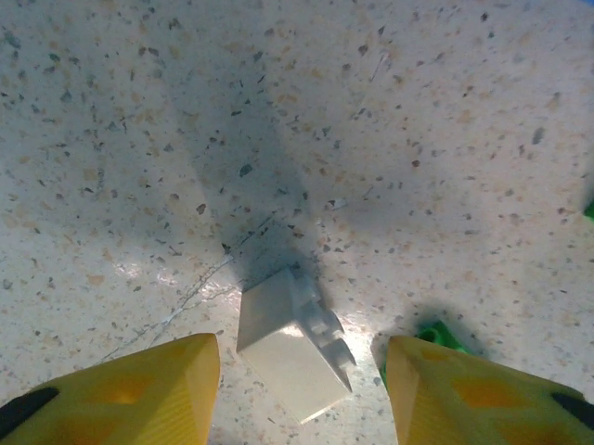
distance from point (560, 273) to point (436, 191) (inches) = 2.4
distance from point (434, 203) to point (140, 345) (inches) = 4.5
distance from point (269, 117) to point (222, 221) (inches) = 1.4
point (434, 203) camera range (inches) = 4.7
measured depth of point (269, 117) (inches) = 4.2
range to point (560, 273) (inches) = 5.3
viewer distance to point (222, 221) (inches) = 4.6
